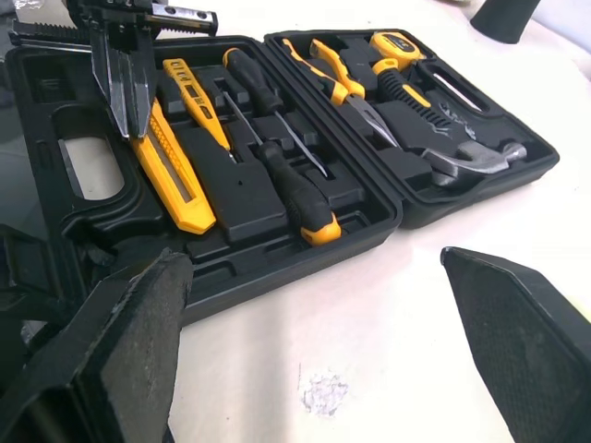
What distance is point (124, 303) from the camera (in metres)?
0.066

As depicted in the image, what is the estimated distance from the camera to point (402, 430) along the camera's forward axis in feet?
0.561

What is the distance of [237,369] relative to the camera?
17.3 cm

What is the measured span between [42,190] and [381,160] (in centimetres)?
20.1

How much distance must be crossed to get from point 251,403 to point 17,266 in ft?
0.373

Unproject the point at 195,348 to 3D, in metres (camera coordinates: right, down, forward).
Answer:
(-0.049, 0.061, 0.174)

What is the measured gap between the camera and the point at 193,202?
20.4 centimetres

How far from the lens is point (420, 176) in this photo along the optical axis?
0.859 ft

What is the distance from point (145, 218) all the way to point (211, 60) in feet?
0.598

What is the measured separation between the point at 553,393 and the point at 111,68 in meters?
0.244

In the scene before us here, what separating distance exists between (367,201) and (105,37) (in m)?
0.188

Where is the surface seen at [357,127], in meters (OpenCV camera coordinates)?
(0.048, -0.074, 0.287)

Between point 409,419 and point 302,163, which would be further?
point 302,163

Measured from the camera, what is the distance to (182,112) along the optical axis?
26.2cm

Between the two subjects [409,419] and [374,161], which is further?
[374,161]

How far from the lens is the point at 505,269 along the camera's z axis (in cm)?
7.2

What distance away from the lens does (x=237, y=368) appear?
0.173 metres

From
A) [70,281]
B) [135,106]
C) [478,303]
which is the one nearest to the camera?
[478,303]

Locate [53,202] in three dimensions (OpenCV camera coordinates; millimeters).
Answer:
(-121, -10, 179)

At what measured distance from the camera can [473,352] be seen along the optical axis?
3.41 inches

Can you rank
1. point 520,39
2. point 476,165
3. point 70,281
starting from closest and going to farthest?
point 70,281 < point 476,165 < point 520,39

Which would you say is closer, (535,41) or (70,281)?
(70,281)

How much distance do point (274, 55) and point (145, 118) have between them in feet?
0.499
